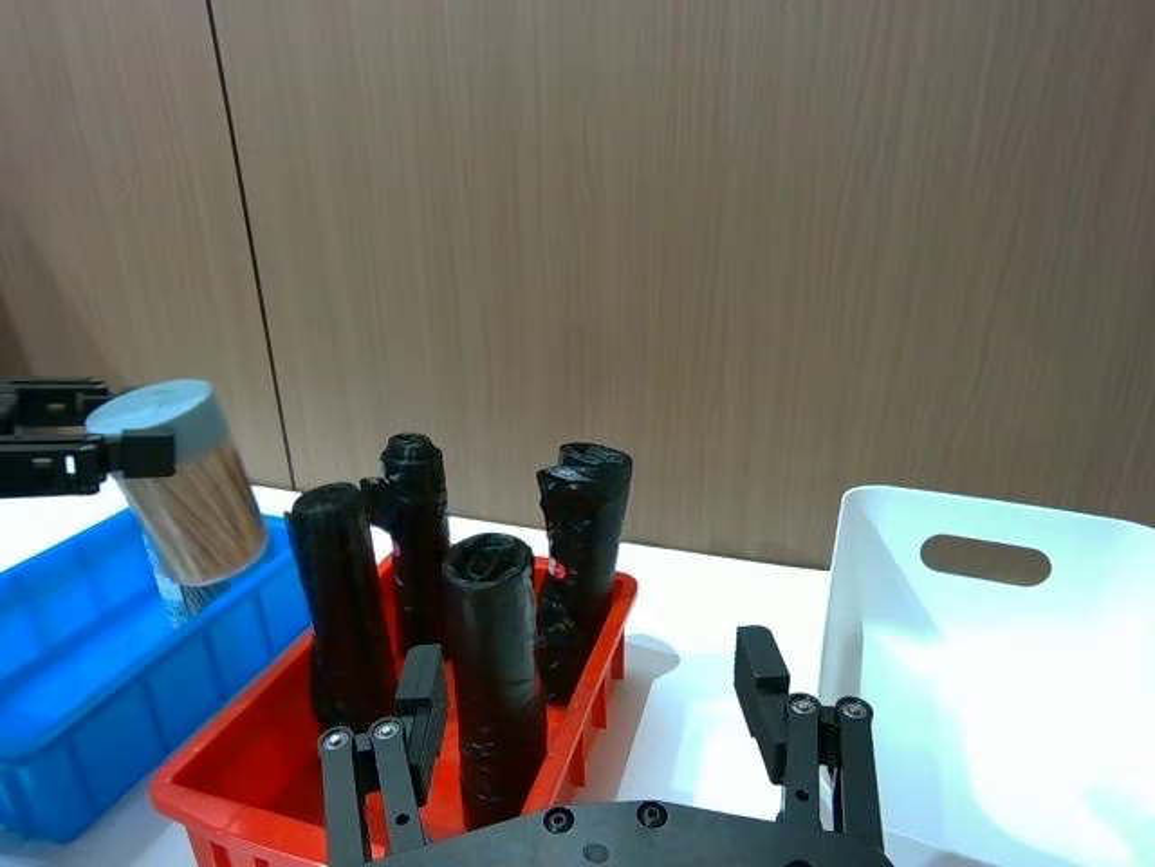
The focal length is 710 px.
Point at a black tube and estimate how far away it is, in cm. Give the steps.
Position in the image: (354, 678)
Edge pixels: (310, 612), (382, 602)
Apparent size = sqrt((382 - 310)^2 + (612 - 602)^2) = 73 px
Actual size ≈ 3.7 cm
Distance from the camera = focal length * actual size / apparent size = 710 * 3.7 / 73 = 36.0 cm
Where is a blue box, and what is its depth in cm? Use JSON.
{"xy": [105, 687], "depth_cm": 37.9}
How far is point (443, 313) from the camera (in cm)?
63.6
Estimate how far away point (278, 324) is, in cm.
69.3
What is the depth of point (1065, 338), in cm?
49.6
